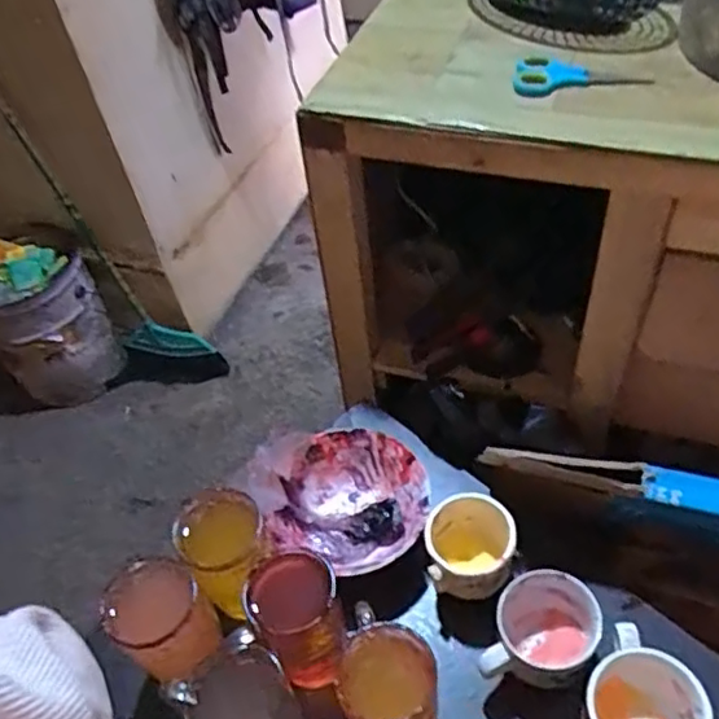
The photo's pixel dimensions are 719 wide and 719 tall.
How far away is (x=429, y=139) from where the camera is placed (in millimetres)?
655

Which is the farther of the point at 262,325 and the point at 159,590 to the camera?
the point at 262,325

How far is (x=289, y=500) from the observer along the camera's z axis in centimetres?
70.4

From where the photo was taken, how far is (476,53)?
2.335 ft

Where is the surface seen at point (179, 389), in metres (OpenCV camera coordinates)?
(-0.455, 0.076, 1.841)

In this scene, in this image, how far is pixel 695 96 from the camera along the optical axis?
24.50 inches

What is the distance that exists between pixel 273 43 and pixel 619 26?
123.4 centimetres

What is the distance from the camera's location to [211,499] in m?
0.625

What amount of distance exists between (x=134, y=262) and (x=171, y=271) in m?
0.141

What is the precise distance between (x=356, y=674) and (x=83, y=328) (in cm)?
138.7

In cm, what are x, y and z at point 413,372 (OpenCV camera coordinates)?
(6.6, 1.6, 88.4)

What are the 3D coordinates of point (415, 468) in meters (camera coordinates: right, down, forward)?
(0.053, 0.104, 0.690)

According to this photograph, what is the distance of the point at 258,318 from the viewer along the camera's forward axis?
200.2 cm

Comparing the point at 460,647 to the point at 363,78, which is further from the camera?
the point at 363,78

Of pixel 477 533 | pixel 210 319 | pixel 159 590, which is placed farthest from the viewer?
pixel 210 319

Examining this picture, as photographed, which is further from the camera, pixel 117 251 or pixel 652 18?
pixel 117 251

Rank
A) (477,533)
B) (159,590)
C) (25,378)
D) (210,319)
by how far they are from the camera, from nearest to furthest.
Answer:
(159,590)
(477,533)
(25,378)
(210,319)

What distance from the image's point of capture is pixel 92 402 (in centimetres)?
184.1

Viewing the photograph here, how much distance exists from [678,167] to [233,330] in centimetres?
154.6

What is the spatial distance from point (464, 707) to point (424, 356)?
1.351 ft

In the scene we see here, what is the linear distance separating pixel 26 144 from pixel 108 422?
0.692 m

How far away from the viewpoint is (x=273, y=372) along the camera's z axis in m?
1.837

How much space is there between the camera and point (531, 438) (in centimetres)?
70.4
